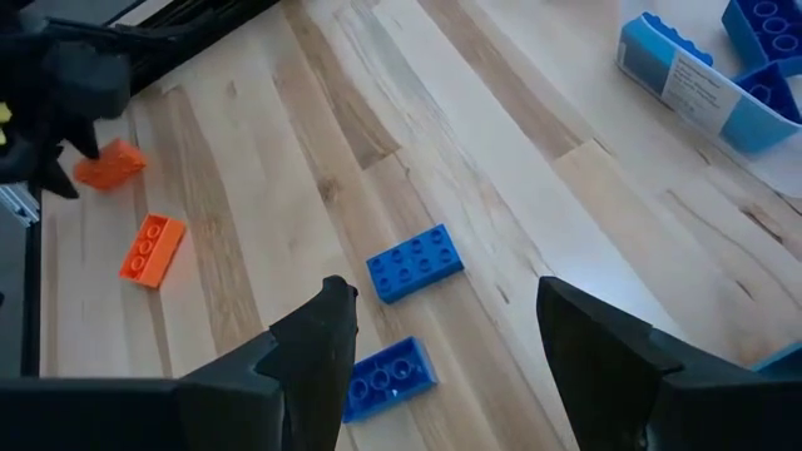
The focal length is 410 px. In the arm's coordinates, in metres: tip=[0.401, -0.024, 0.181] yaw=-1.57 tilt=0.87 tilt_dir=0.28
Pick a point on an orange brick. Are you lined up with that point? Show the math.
Orange brick: at (154, 246)
Where the gripper would land if lowered straight down: (512, 377)
Offset right in the image ≈ -0.305 m
Offset up in the image ≈ 0.121 m
Image right, in the arm's axes = (cos(yaw), sin(yaw)) = (cos(-1.57), sin(-1.57)) = (0.001, -1.000)
Image up, in the arm's axes = (-sin(yaw), cos(yaw)) = (1.000, 0.001)
Move = offset right · image right + offset up · image up = -0.305 · (0.001, -1.000) + 0.121 · (1.000, 0.001) = (0.121, 0.305) m
Goal = tip + move = (0.401, -0.024) + (0.121, 0.305) = (0.522, 0.281) m
Distance to move = √(0.121² + 0.305²) = 0.328 m
Lined up (within 0.02 m)? 0.328 ≥ 0.02, so no
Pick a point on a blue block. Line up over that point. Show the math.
Blue block: at (394, 375)
Where the gripper would land if lowered straight down: (512, 377)
Offset right in the image ≈ -0.074 m
Offset up in the image ≈ 0.002 m
Image right, in the arm's axes = (cos(yaw), sin(yaw)) = (cos(-1.57), sin(-1.57)) = (0.001, -1.000)
Image up, in the arm's axes = (-sin(yaw), cos(yaw)) = (1.000, 0.001)
Move = offset right · image right + offset up · image up = -0.074 · (0.001, -1.000) + 0.002 · (1.000, 0.001) = (0.002, 0.074) m
Goal = tip + move = (0.401, -0.024) + (0.002, 0.074) = (0.403, 0.050) m
Distance to move = √(0.002² + 0.074²) = 0.074 m
Lined up before moving (within 0.02 m)? 0.074 ≥ 0.02, so no
